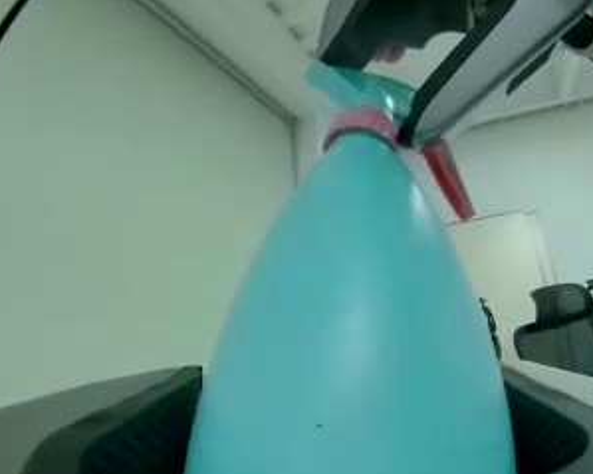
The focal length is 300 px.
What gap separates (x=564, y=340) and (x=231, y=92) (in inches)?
87.39

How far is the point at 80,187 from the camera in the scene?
3.169 ft

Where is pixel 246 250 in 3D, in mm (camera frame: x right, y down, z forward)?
(-274, 78, 1663)

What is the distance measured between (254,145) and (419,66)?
1505mm

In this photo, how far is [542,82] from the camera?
2.000 metres

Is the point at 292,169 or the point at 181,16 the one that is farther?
the point at 292,169

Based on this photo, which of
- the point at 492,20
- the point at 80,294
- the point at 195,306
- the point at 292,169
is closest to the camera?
the point at 492,20

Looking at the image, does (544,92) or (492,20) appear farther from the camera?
(544,92)

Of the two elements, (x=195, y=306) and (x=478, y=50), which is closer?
(x=478, y=50)

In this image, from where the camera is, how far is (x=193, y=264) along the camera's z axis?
4.429 feet

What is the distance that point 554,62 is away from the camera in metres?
1.730

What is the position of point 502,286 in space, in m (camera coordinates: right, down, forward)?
(1.452, 0.376, 1.824)

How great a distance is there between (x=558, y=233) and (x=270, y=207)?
225.7 cm

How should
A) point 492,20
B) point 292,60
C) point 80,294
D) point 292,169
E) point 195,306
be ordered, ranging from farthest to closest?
point 292,169 → point 292,60 → point 195,306 → point 80,294 → point 492,20

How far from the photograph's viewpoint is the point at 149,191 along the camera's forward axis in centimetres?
121.2

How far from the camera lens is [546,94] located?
1.994 metres

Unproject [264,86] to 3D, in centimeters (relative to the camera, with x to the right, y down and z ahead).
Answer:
(-23.7, -103.1, 192.5)

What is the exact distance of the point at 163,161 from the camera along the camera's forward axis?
1.284 metres

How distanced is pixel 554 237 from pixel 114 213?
9.393 ft

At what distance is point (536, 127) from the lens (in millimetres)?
2119

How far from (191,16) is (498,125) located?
8.774 feet

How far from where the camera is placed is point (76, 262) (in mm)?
927

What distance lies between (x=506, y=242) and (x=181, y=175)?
7.123ft
